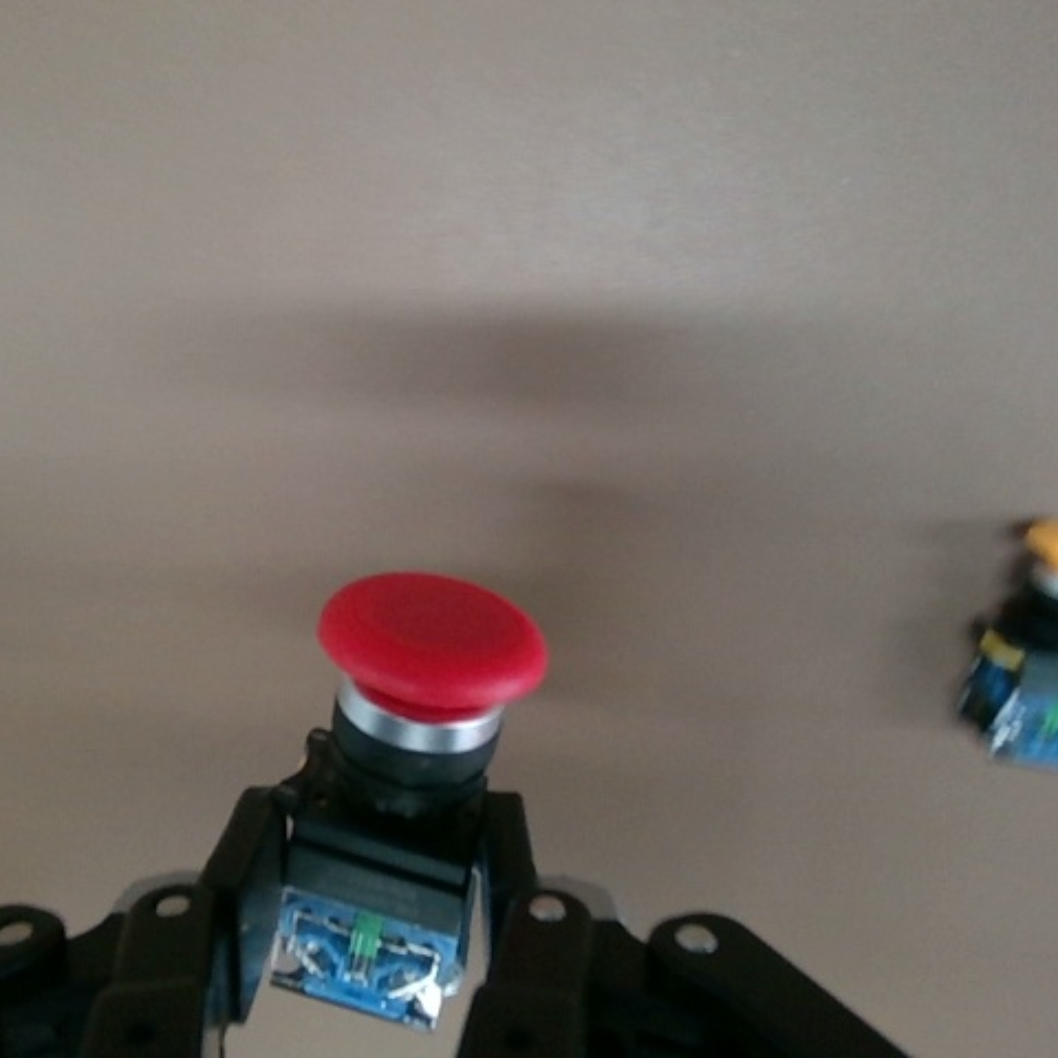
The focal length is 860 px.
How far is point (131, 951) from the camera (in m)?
0.11
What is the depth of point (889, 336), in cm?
28.4
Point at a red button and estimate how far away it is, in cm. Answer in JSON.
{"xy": [435, 649], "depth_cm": 14.4}
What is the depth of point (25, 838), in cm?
39.8
